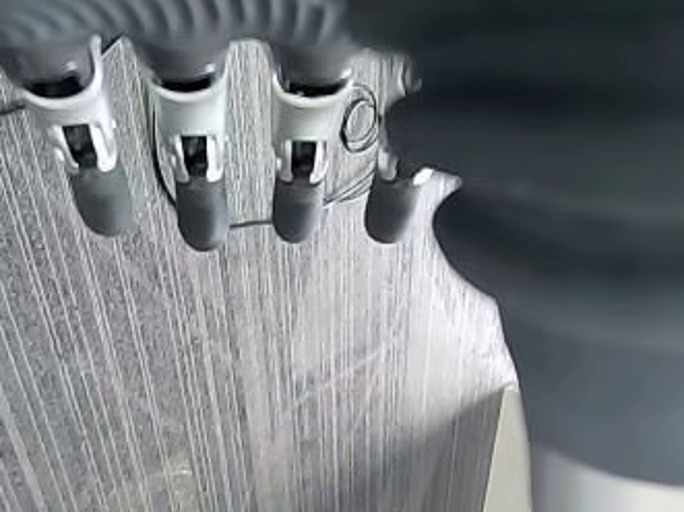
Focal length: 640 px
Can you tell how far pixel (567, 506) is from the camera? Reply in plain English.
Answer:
9.2 cm, roughly.
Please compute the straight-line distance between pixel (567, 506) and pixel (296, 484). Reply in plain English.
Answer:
About 123.0 cm.
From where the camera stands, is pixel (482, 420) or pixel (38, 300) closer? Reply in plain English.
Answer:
Pixel (38, 300), it seems.
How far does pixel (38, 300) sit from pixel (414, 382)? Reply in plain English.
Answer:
About 93.8 cm.
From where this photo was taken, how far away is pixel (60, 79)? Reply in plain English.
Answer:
It's 11.4 cm away.
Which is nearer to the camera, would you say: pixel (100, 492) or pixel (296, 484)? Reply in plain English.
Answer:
Pixel (100, 492).
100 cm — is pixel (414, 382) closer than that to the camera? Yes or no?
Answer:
No
